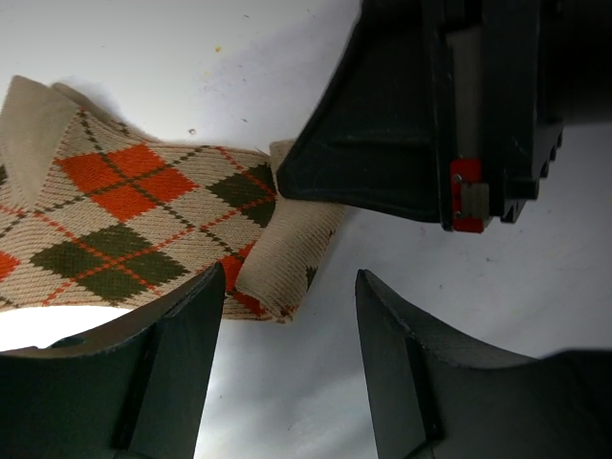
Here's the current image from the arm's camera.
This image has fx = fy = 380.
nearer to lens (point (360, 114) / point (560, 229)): point (360, 114)
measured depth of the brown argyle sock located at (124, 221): 16.6 cm
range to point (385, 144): 12.4 cm
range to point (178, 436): 9.8 cm
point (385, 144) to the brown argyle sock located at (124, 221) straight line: 11.8 cm
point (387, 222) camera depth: 18.5 cm
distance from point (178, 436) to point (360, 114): 11.2 cm
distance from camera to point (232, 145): 17.9 cm
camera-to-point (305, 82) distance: 18.6 cm
